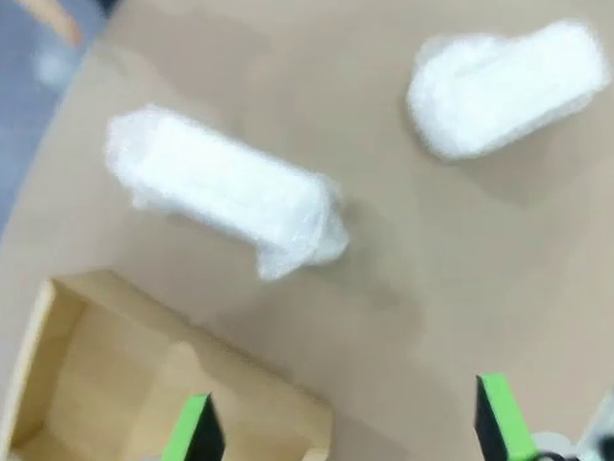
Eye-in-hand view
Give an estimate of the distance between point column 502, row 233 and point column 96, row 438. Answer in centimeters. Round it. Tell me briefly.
Just about 43 cm.

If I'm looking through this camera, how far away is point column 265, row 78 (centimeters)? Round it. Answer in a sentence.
Its depth is about 39 cm.

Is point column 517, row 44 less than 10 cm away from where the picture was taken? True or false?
False

